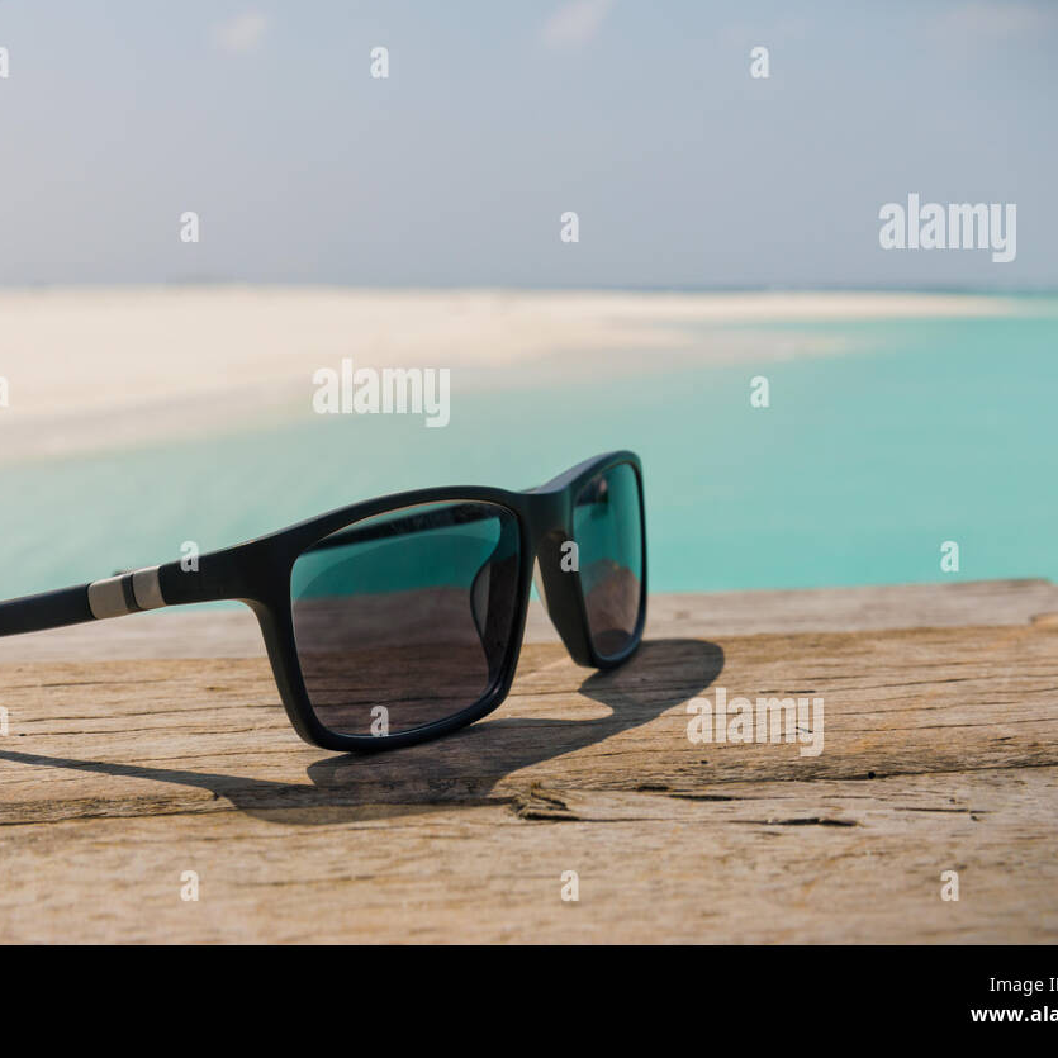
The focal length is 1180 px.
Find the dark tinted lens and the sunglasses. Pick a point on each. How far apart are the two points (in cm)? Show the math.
Dark tinted lens: pixel (407, 615), depth: about 21.0 cm
Sunglasses: pixel (360, 603), depth: about 20.2 cm
Difference across the image: about 0.9 cm
Depth difference = 21.0 - 20.2 = 0.8 cm
Distance = sqrt(difference across the image^2 + depth difference^2) = sqrt(0.9^2 + 0.8^2) = 1.2 cm
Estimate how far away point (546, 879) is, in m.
0.14
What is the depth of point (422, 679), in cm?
20.2
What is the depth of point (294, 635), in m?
0.19
